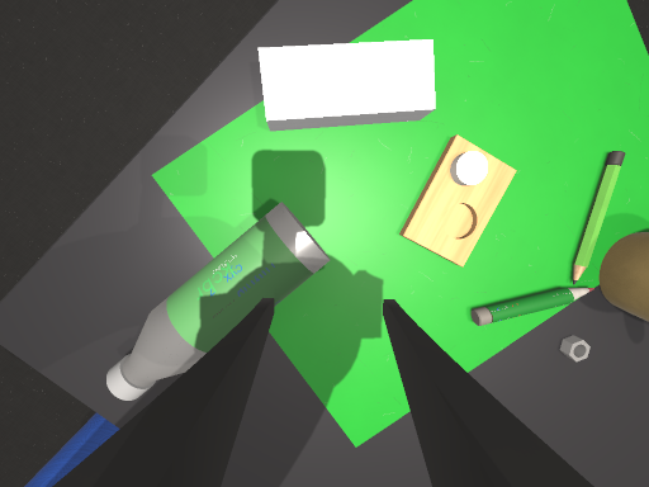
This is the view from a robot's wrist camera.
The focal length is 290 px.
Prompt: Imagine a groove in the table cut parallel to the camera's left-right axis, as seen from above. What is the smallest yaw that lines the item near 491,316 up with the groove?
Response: 12 degrees

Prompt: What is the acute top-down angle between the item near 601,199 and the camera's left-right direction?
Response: 77 degrees

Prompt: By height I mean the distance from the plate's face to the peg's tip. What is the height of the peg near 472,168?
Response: 0.009 meters

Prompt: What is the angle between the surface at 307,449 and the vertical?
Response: 90 degrees

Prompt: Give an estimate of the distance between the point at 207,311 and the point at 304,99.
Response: 0.158 meters

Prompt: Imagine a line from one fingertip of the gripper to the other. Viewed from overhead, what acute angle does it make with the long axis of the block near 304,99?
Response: 6 degrees

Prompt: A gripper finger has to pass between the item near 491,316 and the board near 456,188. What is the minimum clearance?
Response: 0.042 meters

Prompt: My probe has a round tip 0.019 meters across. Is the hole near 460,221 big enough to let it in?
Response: yes

